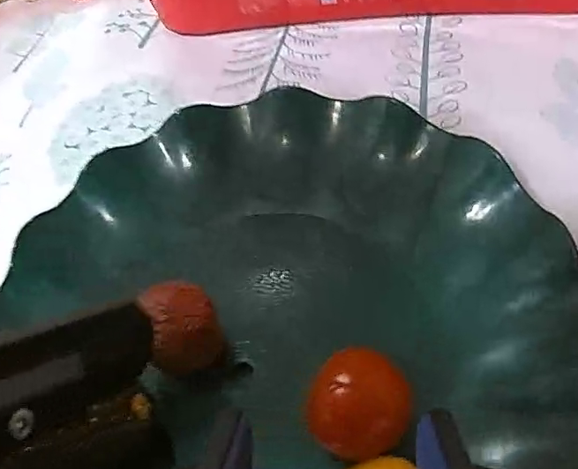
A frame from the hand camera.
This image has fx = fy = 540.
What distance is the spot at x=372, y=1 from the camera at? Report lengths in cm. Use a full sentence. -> From the viewpoint of this photo, the spot at x=372, y=1 is 28.4 cm away.
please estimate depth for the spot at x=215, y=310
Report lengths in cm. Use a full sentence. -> The camera is separated from the spot at x=215, y=310 by 18.5 cm.
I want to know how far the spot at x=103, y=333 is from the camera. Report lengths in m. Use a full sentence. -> The spot at x=103, y=333 lies at roughly 0.096 m from the camera.
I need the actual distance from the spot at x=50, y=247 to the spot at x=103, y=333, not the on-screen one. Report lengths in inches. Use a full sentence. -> The spot at x=50, y=247 and the spot at x=103, y=333 are 5.7 in apart.
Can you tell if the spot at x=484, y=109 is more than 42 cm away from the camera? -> no
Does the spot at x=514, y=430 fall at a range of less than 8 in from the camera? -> yes
